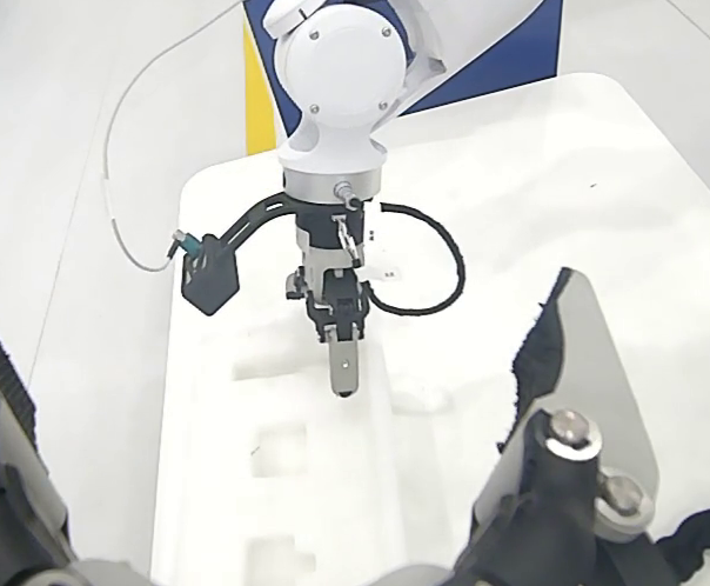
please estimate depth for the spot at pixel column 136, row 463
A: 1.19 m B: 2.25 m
A
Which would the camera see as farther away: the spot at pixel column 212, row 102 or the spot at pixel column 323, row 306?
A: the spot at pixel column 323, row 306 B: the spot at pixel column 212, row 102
B
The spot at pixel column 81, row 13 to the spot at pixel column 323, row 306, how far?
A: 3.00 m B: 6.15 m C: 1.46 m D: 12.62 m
A
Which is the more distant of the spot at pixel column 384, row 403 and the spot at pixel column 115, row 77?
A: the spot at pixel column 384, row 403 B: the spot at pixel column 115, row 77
B
